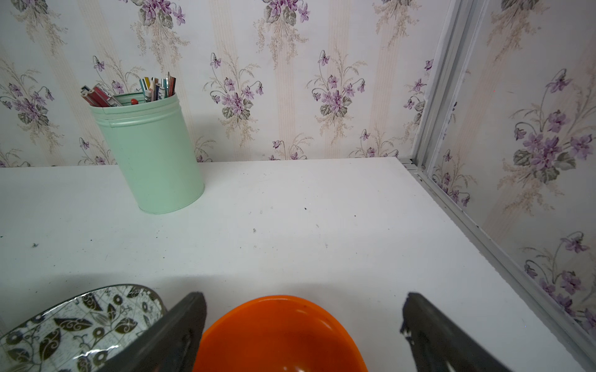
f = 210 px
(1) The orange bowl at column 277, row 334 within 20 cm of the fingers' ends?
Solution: yes
